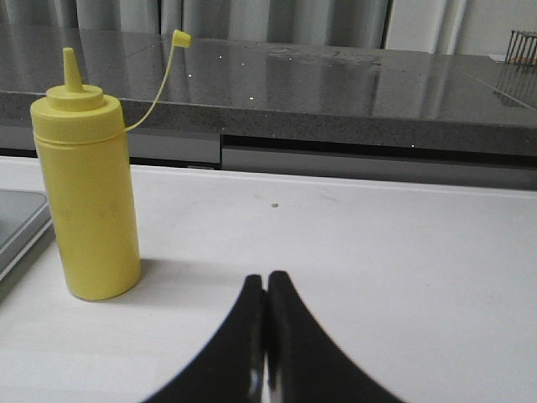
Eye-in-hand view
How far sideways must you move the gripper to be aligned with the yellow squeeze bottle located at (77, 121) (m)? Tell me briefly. Just about 0.132 metres left.
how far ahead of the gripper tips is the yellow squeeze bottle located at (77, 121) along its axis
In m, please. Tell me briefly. The yellow squeeze bottle located at (77, 121) is 0.181 metres ahead.
